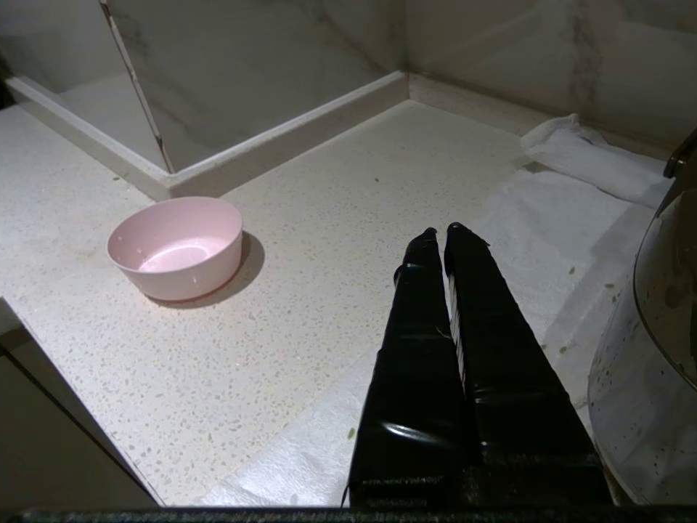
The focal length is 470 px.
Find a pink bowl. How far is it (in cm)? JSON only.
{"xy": [175, 242], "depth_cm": 48.8}
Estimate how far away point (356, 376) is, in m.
0.37
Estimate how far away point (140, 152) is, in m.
0.55
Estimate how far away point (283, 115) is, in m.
0.61
